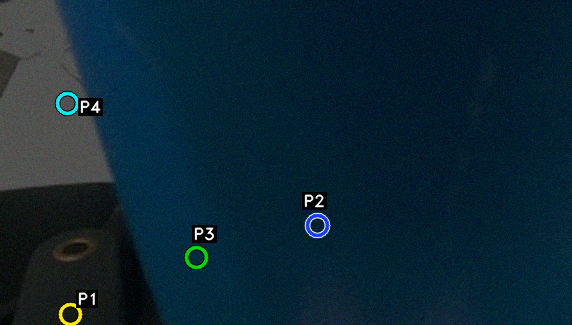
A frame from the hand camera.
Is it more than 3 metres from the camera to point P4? no
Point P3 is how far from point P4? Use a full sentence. Point P4 and point P3 are 1.80 metres apart.
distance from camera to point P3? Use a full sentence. Relative to the camera, point P3 sits at a depth of 0.06 metres.
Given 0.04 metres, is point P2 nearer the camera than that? no
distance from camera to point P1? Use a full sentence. Seen from the camera, point P1 lies at a depth of 0.07 metres.
